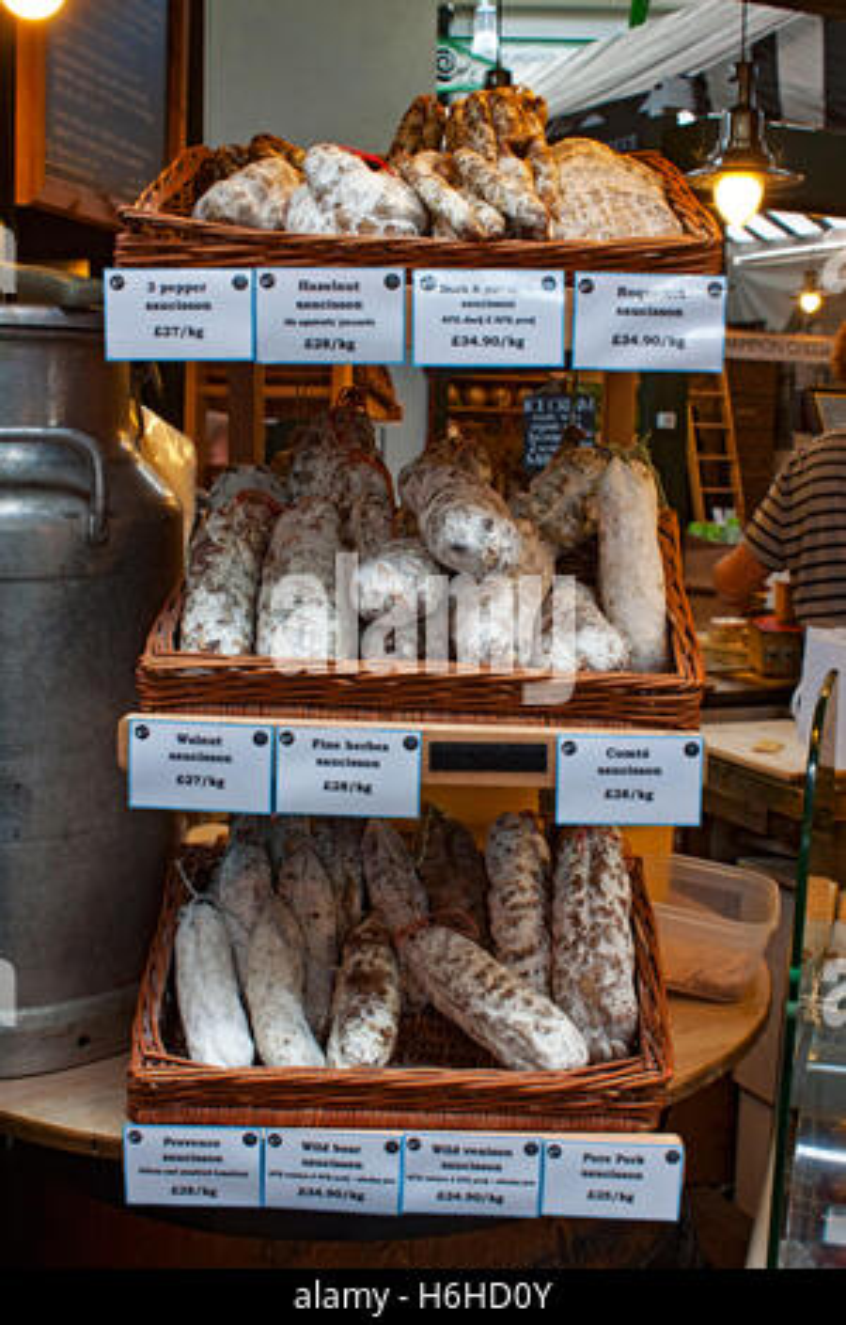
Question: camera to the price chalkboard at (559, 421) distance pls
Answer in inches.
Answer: 108.9 in

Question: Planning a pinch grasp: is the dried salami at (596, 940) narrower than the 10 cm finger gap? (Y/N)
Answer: Y

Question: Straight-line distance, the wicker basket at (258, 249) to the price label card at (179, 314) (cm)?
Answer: 7.3 cm

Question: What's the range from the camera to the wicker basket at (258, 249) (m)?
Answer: 1.393 m

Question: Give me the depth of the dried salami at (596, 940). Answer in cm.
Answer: 148.5 cm

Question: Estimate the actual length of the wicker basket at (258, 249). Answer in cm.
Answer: 42.6 cm

